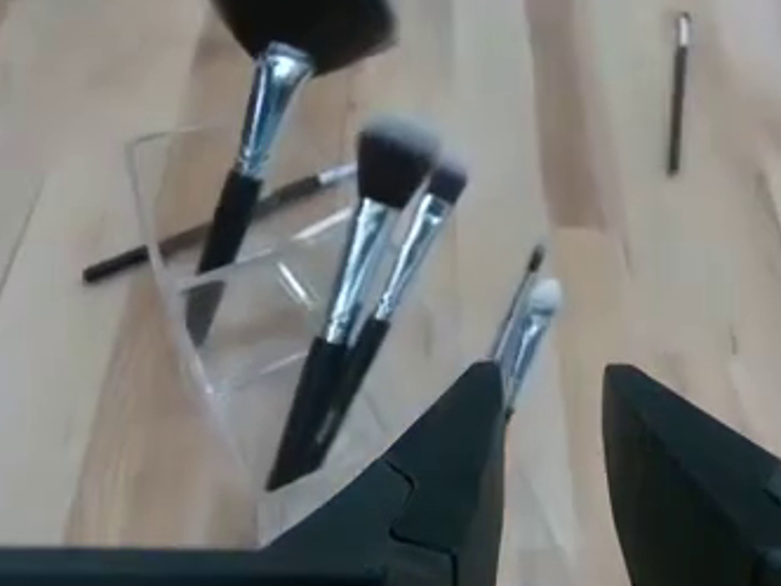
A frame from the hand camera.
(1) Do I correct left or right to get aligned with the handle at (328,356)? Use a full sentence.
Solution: The handle at (328,356) lies to the gripper's left.
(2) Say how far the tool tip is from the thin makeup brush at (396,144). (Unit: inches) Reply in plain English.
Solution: Distance from the fingertips to the thin makeup brush at (396,144): 5.2 inches.
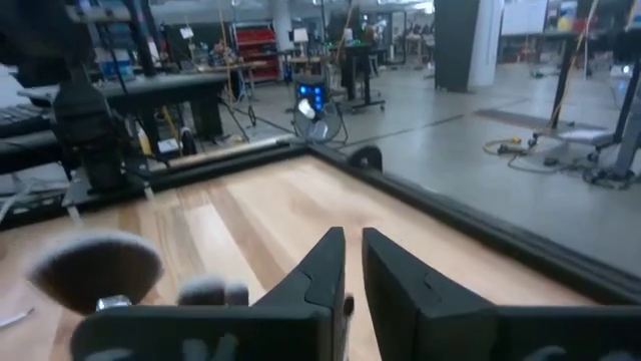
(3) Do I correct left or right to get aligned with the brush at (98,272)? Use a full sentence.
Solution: The brush at (98,272) lies to the gripper's left.
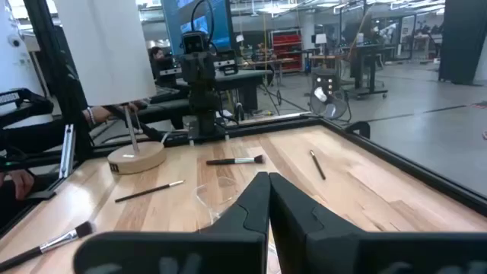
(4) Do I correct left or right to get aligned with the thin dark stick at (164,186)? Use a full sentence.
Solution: The thin dark stick at (164,186) lies to the gripper's left.
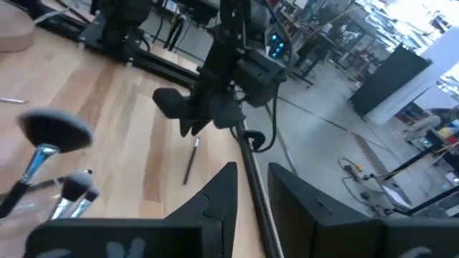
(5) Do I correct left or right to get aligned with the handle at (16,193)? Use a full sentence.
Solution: The handle at (16,193) lies to the gripper's left.
